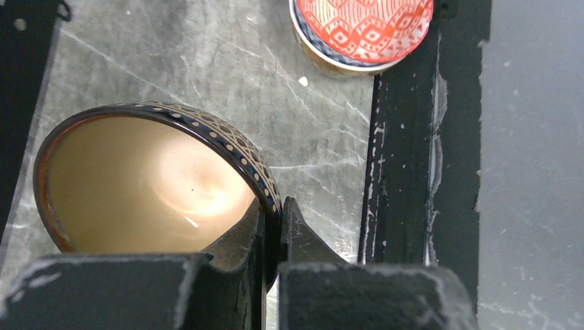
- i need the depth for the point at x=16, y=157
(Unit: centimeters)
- approximately 23.3 cm
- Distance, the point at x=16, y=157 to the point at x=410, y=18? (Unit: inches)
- approximately 13.5 in
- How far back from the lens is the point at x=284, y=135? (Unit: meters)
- approximately 0.287 m
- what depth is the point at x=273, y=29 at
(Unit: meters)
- approximately 0.301 m
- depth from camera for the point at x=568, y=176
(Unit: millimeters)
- approximately 315 mm
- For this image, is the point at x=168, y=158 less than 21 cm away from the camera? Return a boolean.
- true
